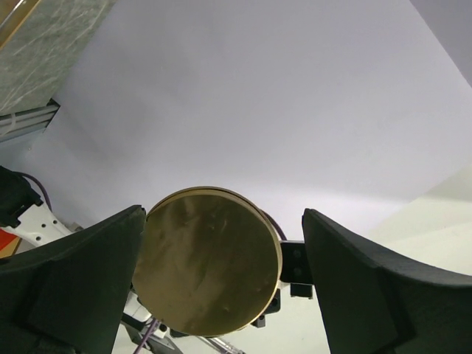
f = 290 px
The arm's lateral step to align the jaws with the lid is 0.9 cm to the left.
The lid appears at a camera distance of 16.0 cm.
